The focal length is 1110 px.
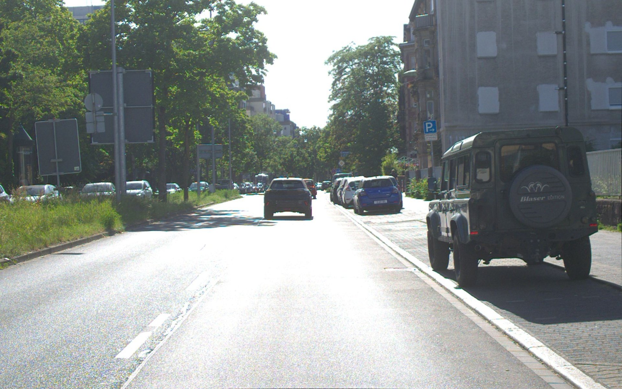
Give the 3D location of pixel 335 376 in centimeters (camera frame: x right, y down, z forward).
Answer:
(20, 140, 839)

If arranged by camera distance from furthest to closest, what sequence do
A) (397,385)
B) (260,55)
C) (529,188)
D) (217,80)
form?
(217,80) → (260,55) → (529,188) → (397,385)

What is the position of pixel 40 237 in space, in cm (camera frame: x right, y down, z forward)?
(-531, 92, 2194)

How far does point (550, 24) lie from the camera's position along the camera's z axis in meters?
72.5

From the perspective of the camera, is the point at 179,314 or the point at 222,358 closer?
the point at 222,358

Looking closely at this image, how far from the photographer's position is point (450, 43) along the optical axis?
7297 centimetres

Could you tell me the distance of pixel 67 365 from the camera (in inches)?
350

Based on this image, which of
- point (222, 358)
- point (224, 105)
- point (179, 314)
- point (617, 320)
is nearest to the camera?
point (222, 358)

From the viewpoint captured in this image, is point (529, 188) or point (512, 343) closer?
point (512, 343)

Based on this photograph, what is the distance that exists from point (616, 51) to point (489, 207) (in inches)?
2425

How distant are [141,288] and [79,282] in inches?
50.9

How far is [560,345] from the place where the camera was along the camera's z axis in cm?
991

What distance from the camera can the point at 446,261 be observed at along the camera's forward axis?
1746 centimetres

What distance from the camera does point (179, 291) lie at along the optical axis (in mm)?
14695

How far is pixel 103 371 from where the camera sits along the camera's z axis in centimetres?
863

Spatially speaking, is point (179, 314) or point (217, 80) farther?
point (217, 80)

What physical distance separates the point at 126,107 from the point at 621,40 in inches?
1619

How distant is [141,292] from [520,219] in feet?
16.5

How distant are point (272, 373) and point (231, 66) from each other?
4222cm

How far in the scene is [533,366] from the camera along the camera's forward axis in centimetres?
900

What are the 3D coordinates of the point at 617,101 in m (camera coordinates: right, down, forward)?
(20.10, -5.76, 72.31)

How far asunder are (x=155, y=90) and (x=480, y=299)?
99.5 feet

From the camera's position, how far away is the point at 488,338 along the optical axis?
34.7 feet
